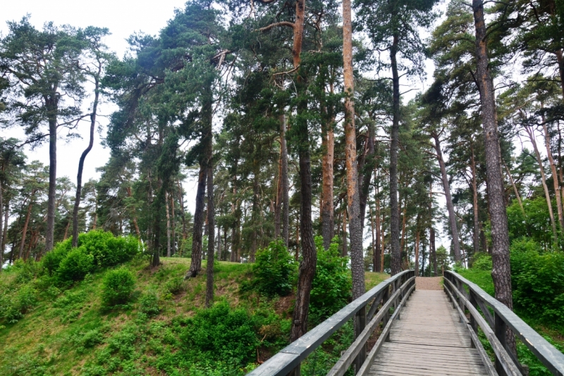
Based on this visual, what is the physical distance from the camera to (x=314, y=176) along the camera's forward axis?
18.0 meters

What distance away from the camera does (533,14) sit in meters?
9.78

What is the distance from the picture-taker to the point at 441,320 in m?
7.12

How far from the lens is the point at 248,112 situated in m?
10.6

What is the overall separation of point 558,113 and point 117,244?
22275 millimetres

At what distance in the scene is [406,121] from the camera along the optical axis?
1798 cm

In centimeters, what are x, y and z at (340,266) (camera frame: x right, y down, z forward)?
(215, 287, 1177)

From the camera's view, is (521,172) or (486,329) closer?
(486,329)

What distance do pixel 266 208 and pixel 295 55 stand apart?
1936 cm

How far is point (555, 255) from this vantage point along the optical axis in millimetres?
9953

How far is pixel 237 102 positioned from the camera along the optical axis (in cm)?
1026

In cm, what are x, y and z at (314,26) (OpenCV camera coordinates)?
(116, -572, 1138)

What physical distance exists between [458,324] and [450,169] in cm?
2159

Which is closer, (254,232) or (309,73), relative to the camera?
(309,73)

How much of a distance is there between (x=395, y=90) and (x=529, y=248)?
7800mm

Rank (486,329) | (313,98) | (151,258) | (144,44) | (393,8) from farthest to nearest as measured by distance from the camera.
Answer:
1. (151,258)
2. (144,44)
3. (393,8)
4. (313,98)
5. (486,329)

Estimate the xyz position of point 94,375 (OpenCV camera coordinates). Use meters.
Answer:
(-5.54, 5.54, 9.48)

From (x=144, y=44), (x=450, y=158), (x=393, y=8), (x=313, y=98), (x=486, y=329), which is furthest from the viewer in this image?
(x=450, y=158)

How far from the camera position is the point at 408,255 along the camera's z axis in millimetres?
43125

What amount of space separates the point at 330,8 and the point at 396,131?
17.6ft

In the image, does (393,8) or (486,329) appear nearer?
(486,329)

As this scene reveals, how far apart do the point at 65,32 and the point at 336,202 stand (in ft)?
67.2

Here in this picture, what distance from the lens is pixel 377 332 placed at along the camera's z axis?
893cm
